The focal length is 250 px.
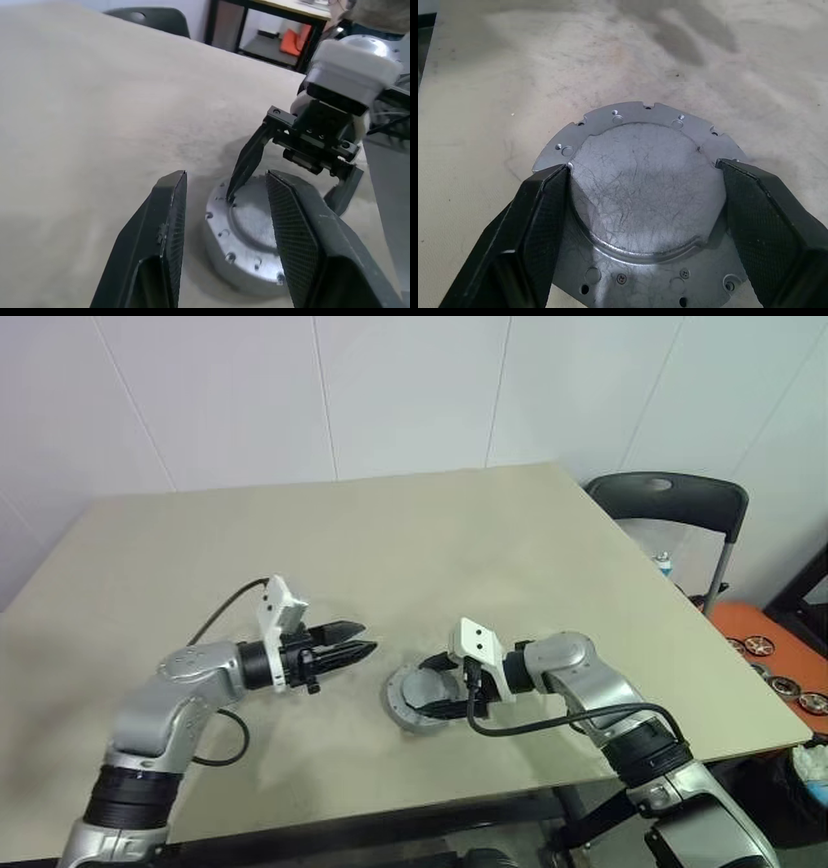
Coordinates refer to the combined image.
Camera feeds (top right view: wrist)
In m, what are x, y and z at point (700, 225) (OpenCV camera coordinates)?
(0.028, 0.025, 0.086)

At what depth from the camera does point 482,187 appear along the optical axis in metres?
0.142

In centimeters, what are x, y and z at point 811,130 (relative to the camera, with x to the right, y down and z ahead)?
(12.0, -1.5, 15.7)

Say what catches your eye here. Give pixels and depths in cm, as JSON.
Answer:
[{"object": "lid", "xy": [643, 186], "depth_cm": 9.4}]

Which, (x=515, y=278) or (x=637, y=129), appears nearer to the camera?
(x=515, y=278)

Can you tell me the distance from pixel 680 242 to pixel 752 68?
6.19 inches

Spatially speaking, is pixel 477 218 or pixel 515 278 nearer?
pixel 515 278

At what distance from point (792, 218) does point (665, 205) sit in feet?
0.128

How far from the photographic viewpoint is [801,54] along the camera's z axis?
19.1cm

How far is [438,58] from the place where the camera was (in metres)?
0.199

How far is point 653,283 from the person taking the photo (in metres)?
0.080

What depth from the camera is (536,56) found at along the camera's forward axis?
0.196m

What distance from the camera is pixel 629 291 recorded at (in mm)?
79

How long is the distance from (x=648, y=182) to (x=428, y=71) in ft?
0.649

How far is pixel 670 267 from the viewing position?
82 millimetres

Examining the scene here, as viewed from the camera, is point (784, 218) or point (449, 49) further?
point (449, 49)

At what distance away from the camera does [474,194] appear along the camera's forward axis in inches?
5.51
